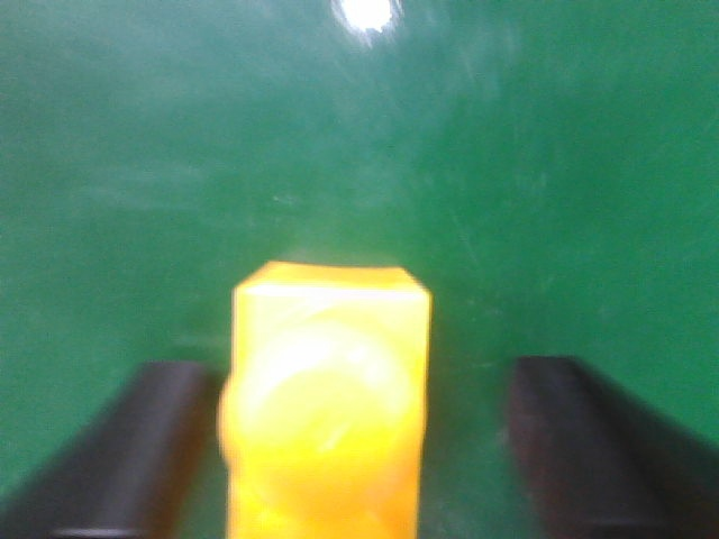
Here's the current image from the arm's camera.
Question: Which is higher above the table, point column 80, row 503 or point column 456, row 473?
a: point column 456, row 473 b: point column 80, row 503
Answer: b

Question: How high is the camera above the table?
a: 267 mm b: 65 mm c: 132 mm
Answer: c

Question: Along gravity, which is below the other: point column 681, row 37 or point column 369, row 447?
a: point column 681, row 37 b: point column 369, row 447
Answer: a

